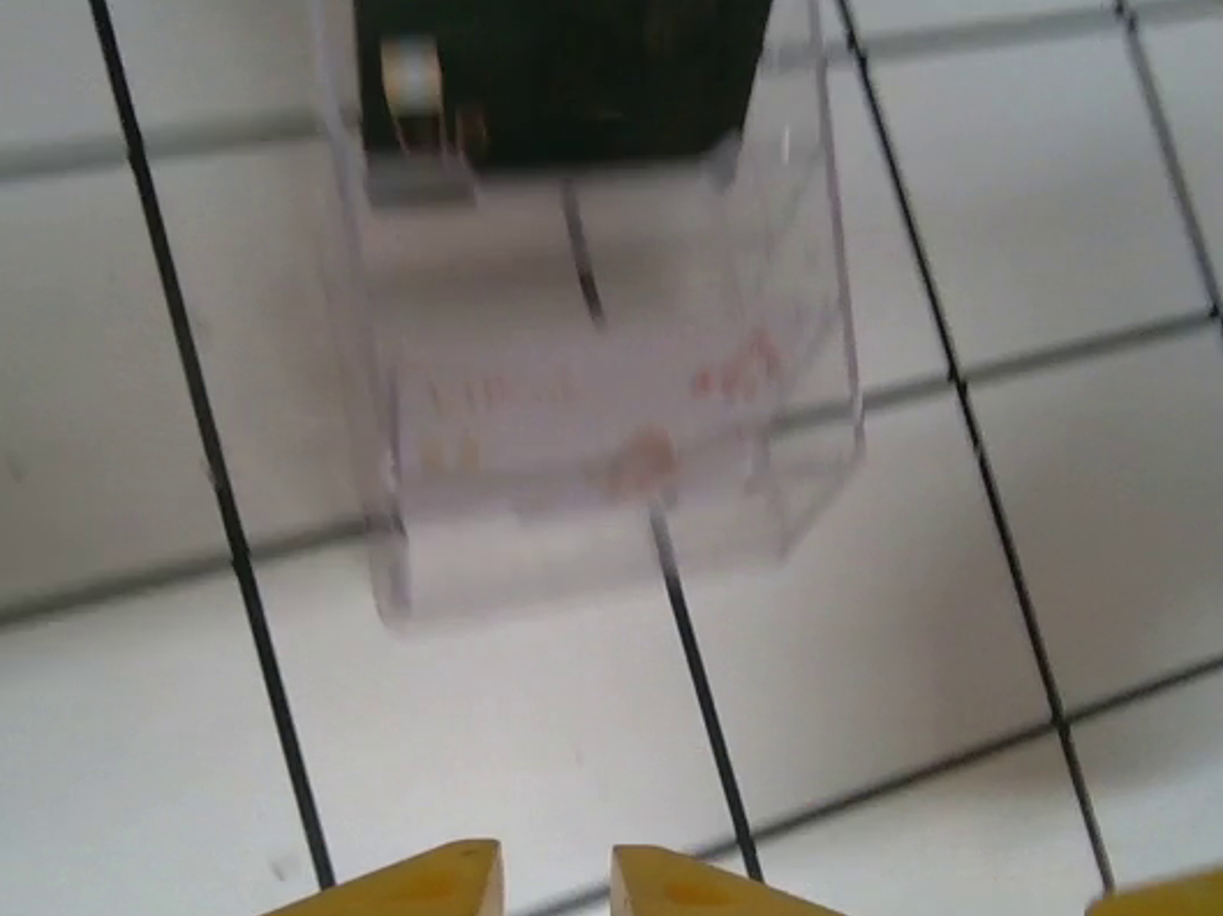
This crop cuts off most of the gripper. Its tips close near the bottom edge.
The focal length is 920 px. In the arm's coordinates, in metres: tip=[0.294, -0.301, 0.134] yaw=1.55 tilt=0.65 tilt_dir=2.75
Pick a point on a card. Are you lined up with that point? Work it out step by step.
Card: at (560, 72)
Going straight down, the gripper lands at: (415, 771)
Error right in the image ~ 0.020 m
Error up in the image ~ 0.140 m
Image right, in the arm's axes = (cos(yaw), sin(yaw)) = (cos(1.55), sin(1.55)) = (0.021, 1.000)
Image up, in the arm's axes = (-sin(yaw), cos(yaw)) = (-1.000, 0.021)
Move = error right * image right + error up * image up = 0.020 * (0.021, 1.000) + 0.140 * (-1.000, 0.021) = (-0.140, 0.023) m
Goal = tip + move = (0.294, -0.301) + (-0.140, 0.023) = (0.154, -0.278) m
Distance to move = sqrt((-0.140)**2 + 0.023**2) = 0.142 m
Lined up (within 0.02 m)? 0.142 >= 0.02, so no
